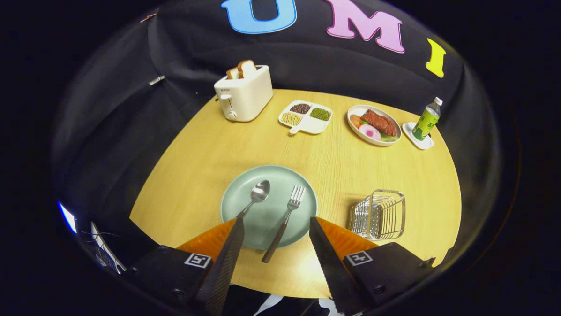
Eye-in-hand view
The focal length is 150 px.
Let me know whether the spot at (171, 249) is farther from the camera than 30 mm. yep
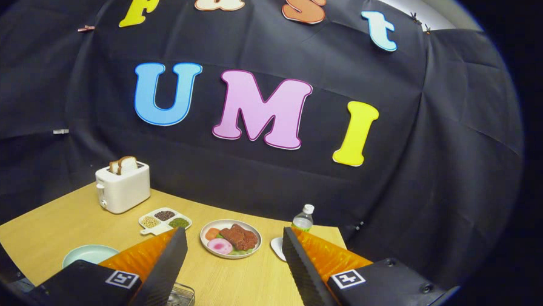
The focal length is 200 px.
Let me know whether the spot at (99, 226) is farther from the camera than 800 mm. nope
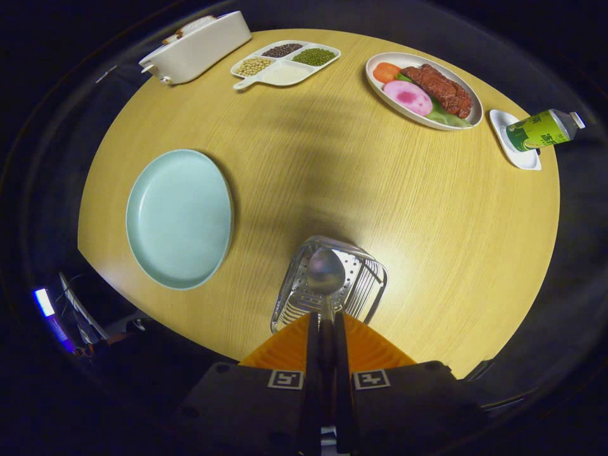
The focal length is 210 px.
Let me know whether the spot at (425, 150) is farther from the camera than 320 mm. nope
